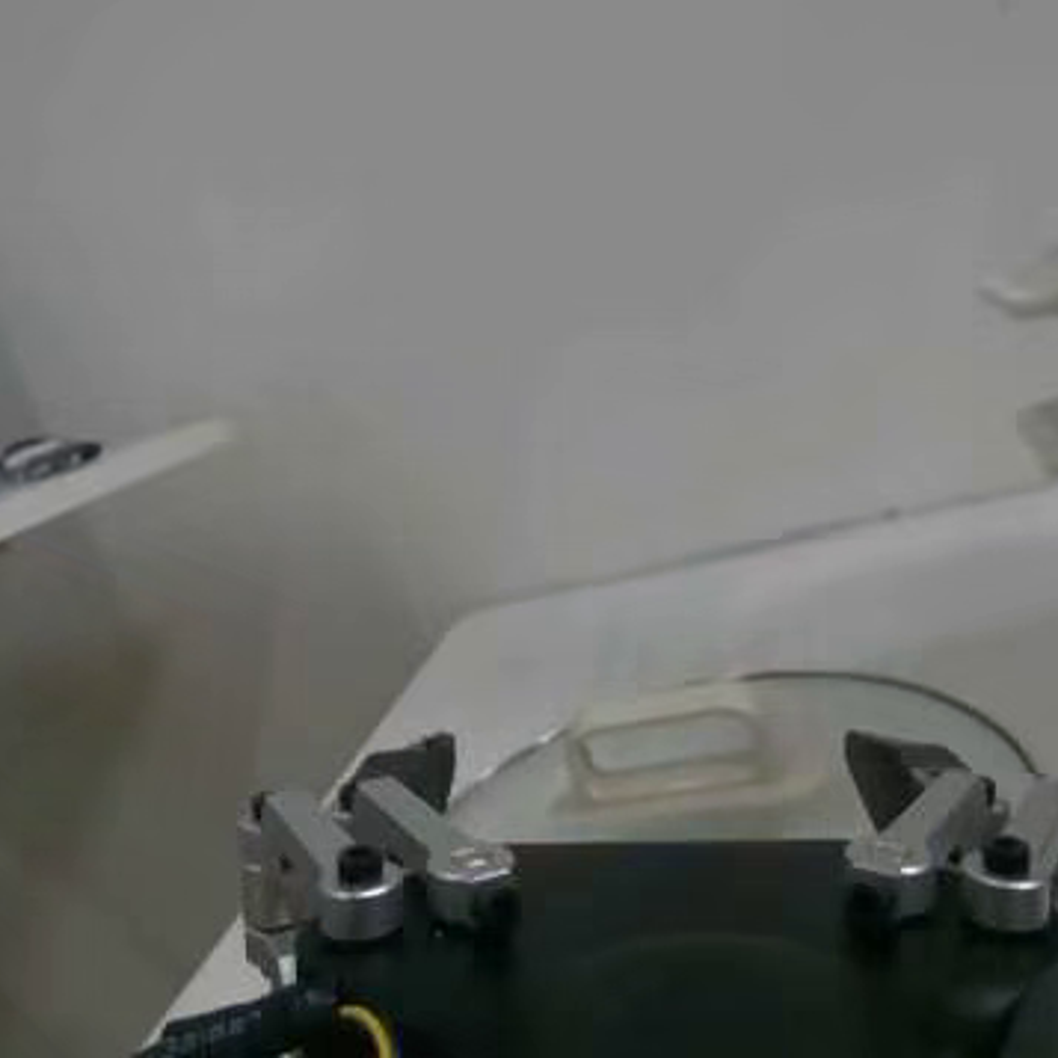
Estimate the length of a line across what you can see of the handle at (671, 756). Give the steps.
Real span ~ 4.1 cm
Edges: (663, 694), (676, 791)
Span in the image = sqrt((676 - 663)**2 + (791 - 694)**2) = 98 px
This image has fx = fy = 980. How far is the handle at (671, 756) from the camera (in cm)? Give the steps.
Depth = focal length * real span / span in the image = 980 * 4.1 / 98 = 41.0 cm
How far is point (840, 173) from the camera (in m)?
0.667
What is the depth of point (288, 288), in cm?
75.5
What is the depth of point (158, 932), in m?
0.967
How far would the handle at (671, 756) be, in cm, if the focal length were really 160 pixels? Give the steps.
Depth = focal length * real span / span in the image = 160 * 4.1 / 98 = 6.7 cm
